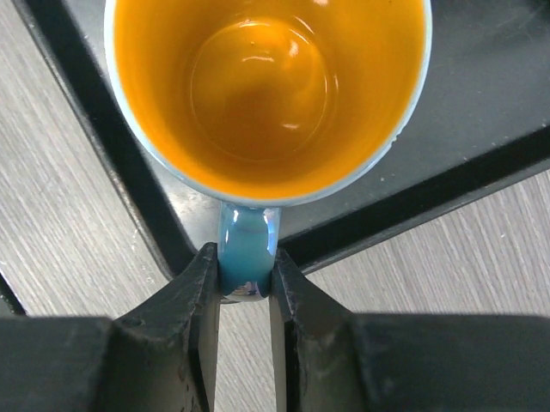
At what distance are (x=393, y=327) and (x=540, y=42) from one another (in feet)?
0.817

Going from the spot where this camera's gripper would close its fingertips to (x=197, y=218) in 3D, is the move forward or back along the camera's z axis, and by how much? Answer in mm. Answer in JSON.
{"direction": "forward", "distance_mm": 73}

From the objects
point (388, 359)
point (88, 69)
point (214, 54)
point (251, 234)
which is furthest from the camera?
point (88, 69)

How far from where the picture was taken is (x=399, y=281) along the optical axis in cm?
24.0

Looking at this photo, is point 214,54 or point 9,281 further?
point 9,281

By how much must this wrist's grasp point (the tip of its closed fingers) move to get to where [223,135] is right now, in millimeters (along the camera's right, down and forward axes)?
(-9, -49, 4)

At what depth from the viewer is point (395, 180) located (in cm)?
22.5

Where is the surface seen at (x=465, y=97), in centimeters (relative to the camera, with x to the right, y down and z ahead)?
(10.9, -6.2, 21.8)

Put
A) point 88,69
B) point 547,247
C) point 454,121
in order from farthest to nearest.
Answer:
point 547,247, point 454,121, point 88,69

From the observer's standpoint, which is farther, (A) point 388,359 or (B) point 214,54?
(B) point 214,54

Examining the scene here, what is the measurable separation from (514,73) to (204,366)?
0.752 ft

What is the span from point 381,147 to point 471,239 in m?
0.175

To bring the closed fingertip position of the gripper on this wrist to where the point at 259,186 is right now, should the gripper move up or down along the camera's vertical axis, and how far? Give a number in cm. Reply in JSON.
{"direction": "up", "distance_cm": 2.5}

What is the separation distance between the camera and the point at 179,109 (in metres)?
0.131

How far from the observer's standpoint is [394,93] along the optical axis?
0.103 metres

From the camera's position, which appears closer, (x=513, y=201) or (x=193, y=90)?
(x=193, y=90)

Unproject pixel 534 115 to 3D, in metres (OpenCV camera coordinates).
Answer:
(0.151, -0.053, 0.224)

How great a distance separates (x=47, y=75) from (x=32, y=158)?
1.91 inches

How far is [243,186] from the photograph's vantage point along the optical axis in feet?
0.335

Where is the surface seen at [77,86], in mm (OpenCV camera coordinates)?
(-102, -62, 186)

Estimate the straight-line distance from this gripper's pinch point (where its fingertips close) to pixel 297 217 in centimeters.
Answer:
8.2

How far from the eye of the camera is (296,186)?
0.102 meters

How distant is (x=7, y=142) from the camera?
20.5 centimetres

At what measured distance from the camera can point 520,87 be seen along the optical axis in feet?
0.720

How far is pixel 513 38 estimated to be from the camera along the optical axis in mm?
214

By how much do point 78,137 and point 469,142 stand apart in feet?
0.748

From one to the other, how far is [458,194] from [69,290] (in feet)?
0.785
